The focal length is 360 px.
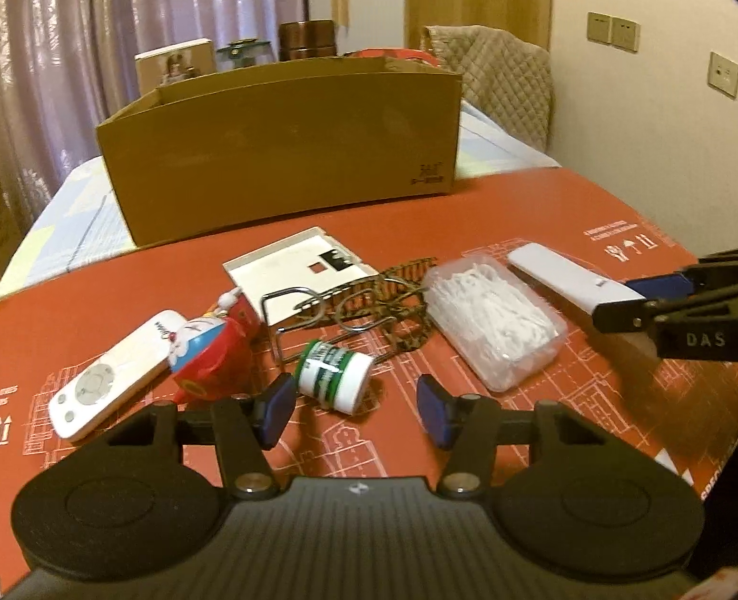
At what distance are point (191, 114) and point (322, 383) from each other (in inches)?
9.15

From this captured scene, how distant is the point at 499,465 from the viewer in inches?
6.05

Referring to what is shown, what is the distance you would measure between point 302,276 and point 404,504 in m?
0.221

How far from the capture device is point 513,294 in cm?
21.0

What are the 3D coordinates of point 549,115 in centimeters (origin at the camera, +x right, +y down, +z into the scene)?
(55.9, -55.9, 88.2)

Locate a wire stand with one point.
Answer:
(296, 308)

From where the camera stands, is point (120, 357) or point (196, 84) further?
point (196, 84)

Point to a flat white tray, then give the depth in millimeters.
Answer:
(291, 268), 269 millimeters

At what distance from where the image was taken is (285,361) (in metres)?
0.203

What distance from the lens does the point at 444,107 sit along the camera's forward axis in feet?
0.955

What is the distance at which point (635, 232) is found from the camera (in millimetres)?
320

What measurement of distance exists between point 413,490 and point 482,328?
0.147 m

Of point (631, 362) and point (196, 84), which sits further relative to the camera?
point (196, 84)

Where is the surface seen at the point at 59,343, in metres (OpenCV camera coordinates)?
(-0.248, 0.037, 0.204)

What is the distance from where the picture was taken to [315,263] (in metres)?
0.273

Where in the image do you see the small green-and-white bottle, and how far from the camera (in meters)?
(333, 369), 0.165 meters

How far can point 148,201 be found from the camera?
0.878 feet

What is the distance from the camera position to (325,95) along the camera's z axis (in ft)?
0.836

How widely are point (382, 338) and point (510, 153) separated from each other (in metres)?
0.406
